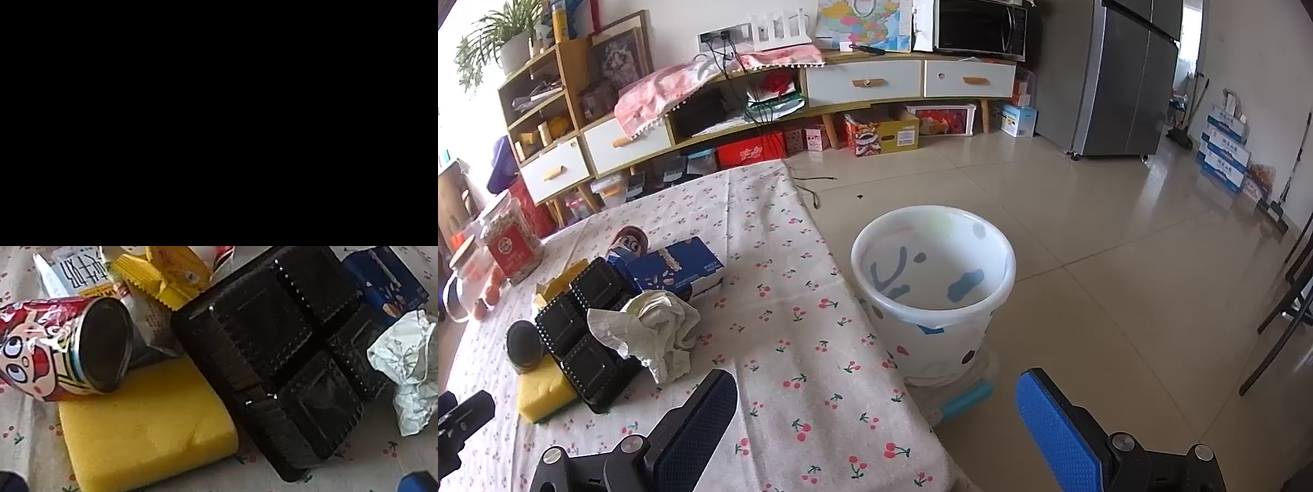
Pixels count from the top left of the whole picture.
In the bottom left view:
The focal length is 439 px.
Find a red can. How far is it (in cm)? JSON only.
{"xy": [56, 348], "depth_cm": 20.7}
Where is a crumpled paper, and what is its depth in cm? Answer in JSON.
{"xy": [418, 361], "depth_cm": 20.0}
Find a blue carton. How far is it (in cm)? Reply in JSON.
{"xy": [385, 280], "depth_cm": 28.8}
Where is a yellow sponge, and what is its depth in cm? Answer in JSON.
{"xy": [144, 436], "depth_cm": 21.8}
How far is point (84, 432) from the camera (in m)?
0.215
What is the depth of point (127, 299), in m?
0.250
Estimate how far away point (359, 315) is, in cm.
25.4
